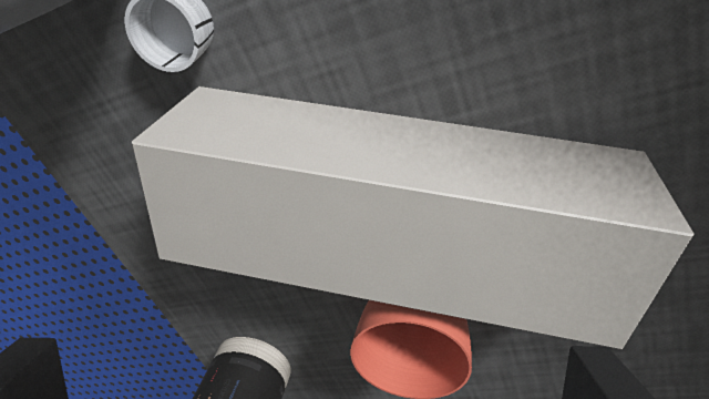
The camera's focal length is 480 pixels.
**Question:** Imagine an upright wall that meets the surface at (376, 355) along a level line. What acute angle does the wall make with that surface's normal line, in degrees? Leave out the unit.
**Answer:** 84

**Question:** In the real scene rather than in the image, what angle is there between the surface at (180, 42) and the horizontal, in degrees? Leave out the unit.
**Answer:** 0

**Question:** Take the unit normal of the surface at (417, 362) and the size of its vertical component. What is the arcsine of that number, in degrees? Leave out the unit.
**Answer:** 7

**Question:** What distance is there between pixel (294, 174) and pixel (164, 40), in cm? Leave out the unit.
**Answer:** 11

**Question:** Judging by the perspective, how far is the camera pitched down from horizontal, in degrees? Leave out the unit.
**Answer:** 53

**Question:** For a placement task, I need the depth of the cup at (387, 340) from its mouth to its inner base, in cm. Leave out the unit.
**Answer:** 6

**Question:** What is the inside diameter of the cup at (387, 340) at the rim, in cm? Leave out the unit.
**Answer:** 7

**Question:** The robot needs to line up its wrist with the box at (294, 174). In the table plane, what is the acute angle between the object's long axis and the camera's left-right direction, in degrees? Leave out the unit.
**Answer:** 4

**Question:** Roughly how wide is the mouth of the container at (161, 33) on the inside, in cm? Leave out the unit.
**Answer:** 3

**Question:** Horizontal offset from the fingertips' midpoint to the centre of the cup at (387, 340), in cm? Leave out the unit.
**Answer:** 15

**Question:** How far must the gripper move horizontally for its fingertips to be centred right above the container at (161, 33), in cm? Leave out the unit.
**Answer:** 12

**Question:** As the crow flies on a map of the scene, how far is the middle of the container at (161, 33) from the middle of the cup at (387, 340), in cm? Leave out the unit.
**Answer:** 21

